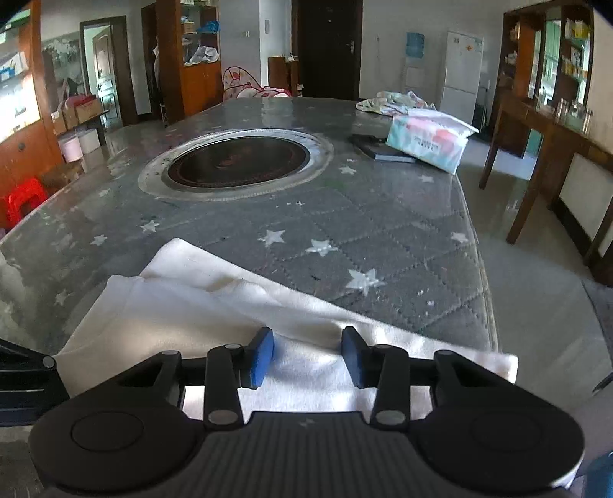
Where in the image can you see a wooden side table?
[544, 126]

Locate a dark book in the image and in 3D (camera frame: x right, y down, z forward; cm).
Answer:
[383,151], at (12.1, -17.8, 41.1)

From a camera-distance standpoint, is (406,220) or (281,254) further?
(406,220)

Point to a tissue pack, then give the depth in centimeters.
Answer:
(427, 142), 36.6 centimeters

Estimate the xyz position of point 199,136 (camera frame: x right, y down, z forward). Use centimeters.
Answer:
(-22.6, -26.9, 52.3)

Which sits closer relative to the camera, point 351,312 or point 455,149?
point 351,312

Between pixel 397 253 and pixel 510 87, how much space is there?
13.574 feet

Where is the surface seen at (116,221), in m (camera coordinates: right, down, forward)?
(-0.229, -0.052, 0.285)

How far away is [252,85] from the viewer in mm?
3061

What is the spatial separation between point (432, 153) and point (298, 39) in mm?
4379

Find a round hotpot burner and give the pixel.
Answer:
(238, 161)

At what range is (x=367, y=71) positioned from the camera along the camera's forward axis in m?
3.36

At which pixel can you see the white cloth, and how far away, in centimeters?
[184, 314], 15.9 centimeters

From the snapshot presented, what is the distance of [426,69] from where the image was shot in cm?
297.9

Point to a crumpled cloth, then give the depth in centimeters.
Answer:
[395,102], 68.4 centimeters

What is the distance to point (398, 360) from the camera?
8.2 cm

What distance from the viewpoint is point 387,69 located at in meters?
3.24

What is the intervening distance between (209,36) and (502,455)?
4183 millimetres

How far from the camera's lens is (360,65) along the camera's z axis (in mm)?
3352

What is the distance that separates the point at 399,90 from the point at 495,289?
349.2cm

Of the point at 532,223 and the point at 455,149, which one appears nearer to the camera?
the point at 455,149

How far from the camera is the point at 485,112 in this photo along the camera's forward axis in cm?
293.1

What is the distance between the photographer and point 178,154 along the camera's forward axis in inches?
17.71
